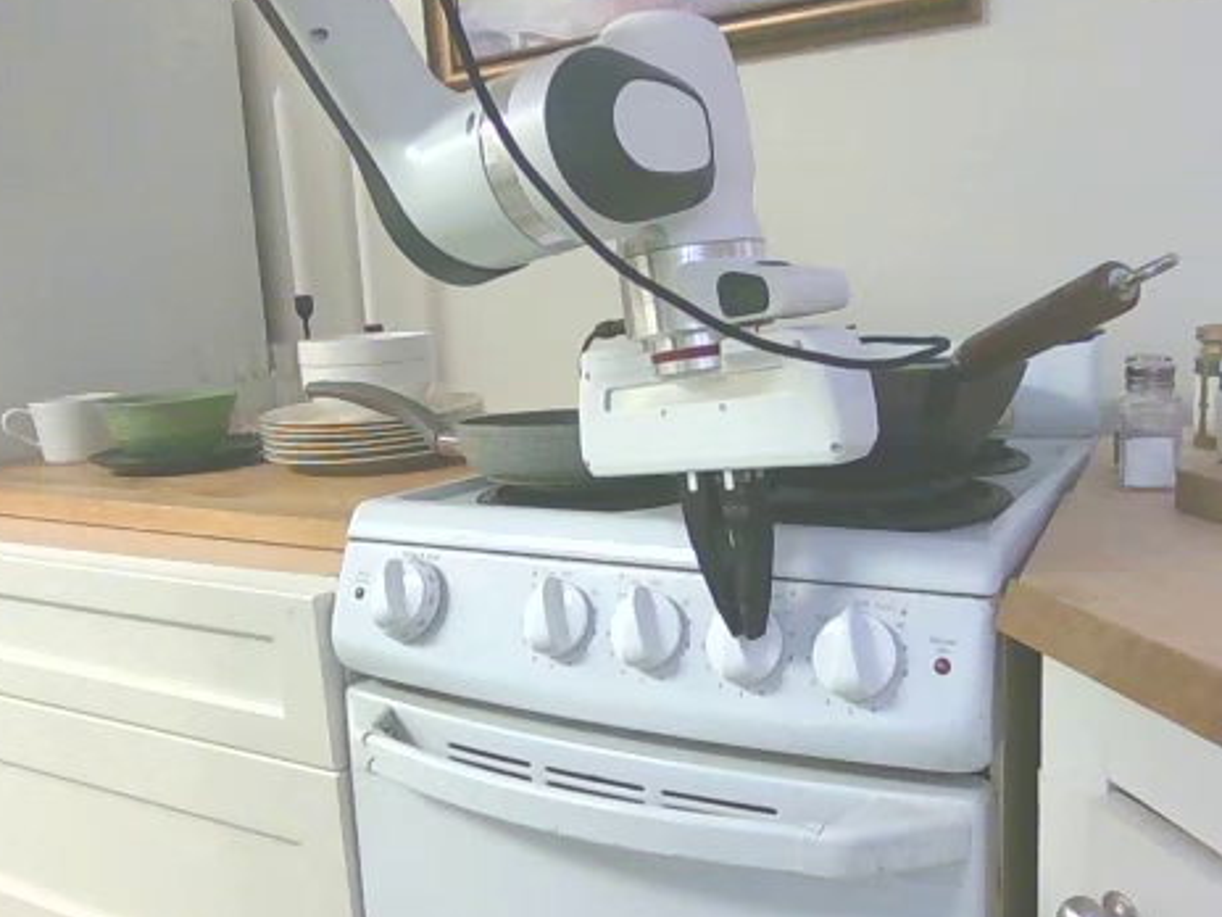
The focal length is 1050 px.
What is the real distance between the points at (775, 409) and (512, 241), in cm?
16.2
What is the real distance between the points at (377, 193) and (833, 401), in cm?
26.3
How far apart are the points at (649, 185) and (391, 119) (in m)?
0.15
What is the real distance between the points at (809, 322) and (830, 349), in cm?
1.8
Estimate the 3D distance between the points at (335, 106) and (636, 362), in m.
0.21
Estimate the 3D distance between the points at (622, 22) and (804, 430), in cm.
23.9
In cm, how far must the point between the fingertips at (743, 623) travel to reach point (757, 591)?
2.3
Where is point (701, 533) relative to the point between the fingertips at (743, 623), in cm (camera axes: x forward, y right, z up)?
-0.1, -2.5, 5.2
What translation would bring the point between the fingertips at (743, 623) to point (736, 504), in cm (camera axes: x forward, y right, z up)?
-2.2, -0.6, 7.1
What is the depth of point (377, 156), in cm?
54.5
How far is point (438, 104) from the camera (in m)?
0.55
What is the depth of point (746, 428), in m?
0.57
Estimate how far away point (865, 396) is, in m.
0.54
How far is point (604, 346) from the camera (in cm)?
65.7
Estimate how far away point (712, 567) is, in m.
0.61
